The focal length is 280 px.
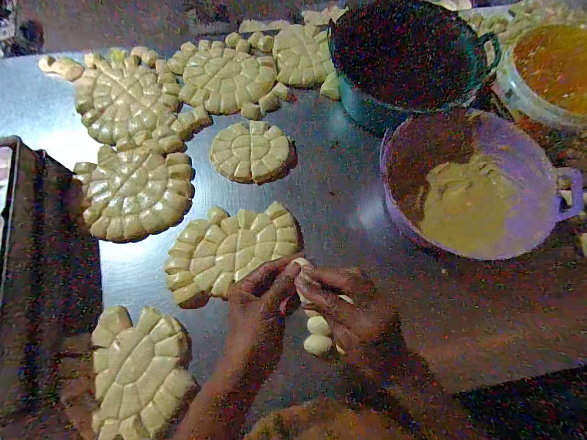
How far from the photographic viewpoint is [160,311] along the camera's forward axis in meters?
0.489

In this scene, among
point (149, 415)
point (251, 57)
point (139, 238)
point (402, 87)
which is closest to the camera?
point (149, 415)

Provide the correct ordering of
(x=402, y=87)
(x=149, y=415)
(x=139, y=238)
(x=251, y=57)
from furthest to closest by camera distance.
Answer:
(x=251, y=57) → (x=402, y=87) → (x=139, y=238) → (x=149, y=415)

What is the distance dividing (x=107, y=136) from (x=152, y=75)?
0.183 metres

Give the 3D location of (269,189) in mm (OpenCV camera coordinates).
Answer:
(-49, -64, 583)

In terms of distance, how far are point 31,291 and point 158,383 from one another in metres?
0.250

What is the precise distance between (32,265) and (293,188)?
46.8 cm

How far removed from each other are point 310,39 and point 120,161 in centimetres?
52.9

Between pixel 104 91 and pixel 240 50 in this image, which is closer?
pixel 104 91

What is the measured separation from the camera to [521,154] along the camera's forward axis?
19.93 inches

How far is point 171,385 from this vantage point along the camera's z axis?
450 mm

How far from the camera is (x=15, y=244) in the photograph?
43.7 centimetres

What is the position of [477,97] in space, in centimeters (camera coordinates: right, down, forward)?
(35.2, -23.5, 53.7)

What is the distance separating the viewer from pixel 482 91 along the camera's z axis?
0.530 meters

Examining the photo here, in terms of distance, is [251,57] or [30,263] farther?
[251,57]

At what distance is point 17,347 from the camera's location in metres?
0.427

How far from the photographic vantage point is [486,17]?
0.737 metres

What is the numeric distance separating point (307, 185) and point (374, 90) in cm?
26.3

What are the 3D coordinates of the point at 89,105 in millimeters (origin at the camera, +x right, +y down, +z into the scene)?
(-450, -252, 620)

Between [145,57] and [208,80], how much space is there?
171 millimetres

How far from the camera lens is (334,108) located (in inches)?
25.45

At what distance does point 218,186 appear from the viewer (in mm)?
583

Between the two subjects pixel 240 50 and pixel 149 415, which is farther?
pixel 240 50
